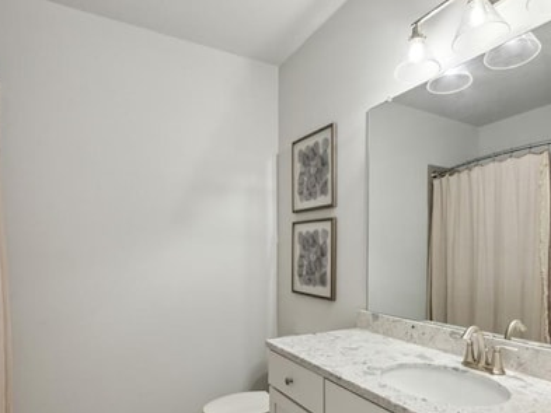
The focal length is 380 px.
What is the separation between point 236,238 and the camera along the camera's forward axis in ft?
8.53

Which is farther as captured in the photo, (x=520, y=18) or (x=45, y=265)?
(x=45, y=265)

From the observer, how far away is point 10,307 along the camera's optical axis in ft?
6.62

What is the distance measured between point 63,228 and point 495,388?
2.21 meters

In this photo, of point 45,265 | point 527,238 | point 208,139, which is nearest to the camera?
point 527,238

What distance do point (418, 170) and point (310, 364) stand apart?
3.16 ft

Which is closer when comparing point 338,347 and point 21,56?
point 338,347

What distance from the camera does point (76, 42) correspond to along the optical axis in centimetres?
233

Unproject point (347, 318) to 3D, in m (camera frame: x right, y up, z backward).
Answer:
(0.39, -0.62, -1.97)

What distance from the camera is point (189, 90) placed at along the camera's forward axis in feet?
8.47

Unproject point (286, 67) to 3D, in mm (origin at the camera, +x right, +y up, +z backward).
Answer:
(93, 967, -2769)

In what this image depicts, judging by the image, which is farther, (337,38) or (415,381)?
(337,38)

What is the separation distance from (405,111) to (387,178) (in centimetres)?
31

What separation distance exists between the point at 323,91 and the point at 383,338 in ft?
4.81

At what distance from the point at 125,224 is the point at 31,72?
928 mm

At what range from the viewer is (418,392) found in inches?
48.6

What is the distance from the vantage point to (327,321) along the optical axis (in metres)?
2.13

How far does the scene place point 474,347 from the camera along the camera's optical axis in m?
1.19

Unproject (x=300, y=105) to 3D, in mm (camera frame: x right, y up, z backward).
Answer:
(177, 649, -2533)

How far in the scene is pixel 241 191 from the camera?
265cm

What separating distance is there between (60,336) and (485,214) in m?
2.23

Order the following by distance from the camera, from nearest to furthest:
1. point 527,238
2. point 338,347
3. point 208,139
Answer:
point 527,238, point 338,347, point 208,139

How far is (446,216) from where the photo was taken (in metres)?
1.52
